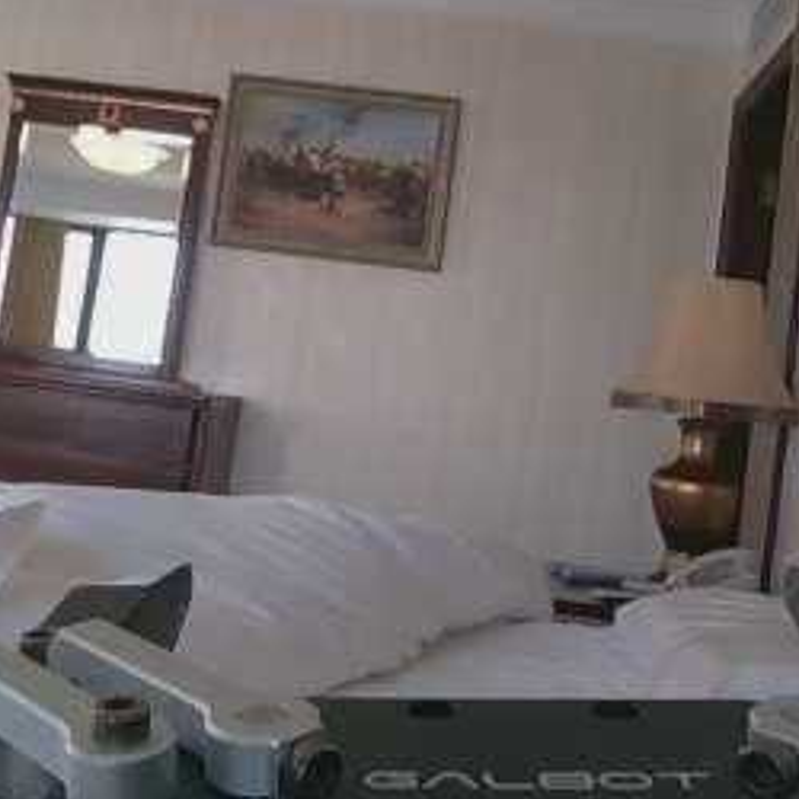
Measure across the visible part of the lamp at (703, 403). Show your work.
Real size ≈ 53.4 cm
Edges: (670, 290), (737, 514)
Apparent size = sqrt((737 - 670)^2 + (514 - 290)^2) = 234 px
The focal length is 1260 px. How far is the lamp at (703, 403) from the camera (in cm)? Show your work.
Depth = focal length * real size / apparent size = 1260 * 53.4 / 234 = 287.5 cm
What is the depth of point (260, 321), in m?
4.238
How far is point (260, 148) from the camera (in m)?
4.274
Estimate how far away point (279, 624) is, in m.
1.390
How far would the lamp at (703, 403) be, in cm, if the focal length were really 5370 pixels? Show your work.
Depth = focal length * real size / apparent size = 5370 * 53.4 / 234 = 1225.5 cm
